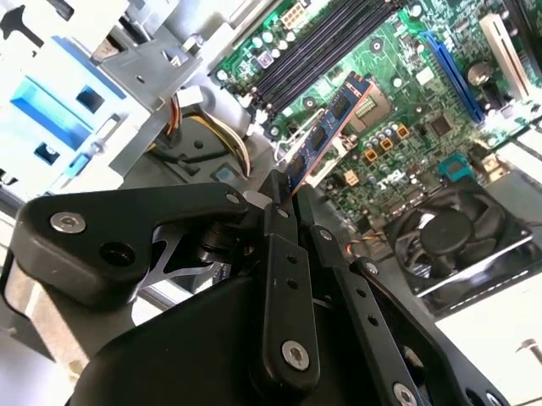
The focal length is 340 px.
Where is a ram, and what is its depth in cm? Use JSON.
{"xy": [328, 134], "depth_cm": 13.7}
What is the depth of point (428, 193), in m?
0.358
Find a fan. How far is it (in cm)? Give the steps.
Location: (449, 237)
Opposite edges: (397, 258), (500, 205)
Span in the image = √((500 − 397)² + (258 − 205)²) = 116 px
Real span ≈ 9.1 cm
Distance from the camera = focal length × real span ÷ span in the image = 340 × 9.1 ÷ 116 = 26.7 cm
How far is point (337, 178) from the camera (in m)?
0.360
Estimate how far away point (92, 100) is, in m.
0.168
